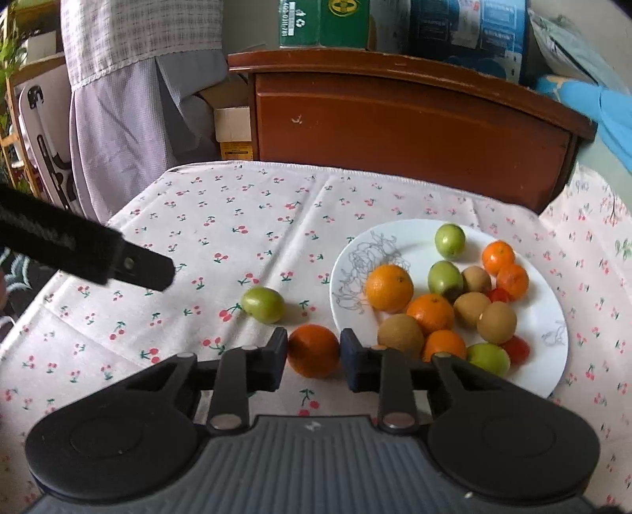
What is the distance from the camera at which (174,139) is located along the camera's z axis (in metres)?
0.50

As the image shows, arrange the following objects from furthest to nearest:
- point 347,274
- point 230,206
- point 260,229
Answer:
point 230,206 → point 260,229 → point 347,274

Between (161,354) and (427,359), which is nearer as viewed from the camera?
(427,359)

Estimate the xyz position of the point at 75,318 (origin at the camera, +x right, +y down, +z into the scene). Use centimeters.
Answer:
(-20.7, 4.6, 19.3)

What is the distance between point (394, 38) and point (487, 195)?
0.31 m

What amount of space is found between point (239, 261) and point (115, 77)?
0.50 m

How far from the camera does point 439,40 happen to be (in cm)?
40.2

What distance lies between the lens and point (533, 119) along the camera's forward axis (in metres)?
0.25

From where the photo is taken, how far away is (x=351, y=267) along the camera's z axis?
0.23 meters

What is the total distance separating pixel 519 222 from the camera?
309mm

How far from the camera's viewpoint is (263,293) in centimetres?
19.8

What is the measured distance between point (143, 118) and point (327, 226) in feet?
1.47

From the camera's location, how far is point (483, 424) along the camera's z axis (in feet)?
0.16

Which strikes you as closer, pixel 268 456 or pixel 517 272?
pixel 268 456

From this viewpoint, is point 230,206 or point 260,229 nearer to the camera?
point 260,229

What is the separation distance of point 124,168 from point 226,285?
48.3 cm

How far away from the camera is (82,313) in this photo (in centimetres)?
19.8

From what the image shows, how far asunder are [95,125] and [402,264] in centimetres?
63.2

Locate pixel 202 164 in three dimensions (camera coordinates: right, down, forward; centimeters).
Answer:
(-17.0, -15.6, 41.4)

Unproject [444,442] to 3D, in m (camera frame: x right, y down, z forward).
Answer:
(0.026, 0.035, 0.047)

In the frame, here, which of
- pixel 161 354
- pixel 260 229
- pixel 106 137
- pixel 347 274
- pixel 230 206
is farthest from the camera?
pixel 106 137

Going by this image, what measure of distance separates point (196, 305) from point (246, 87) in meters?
0.70

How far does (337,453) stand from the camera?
0.155 feet
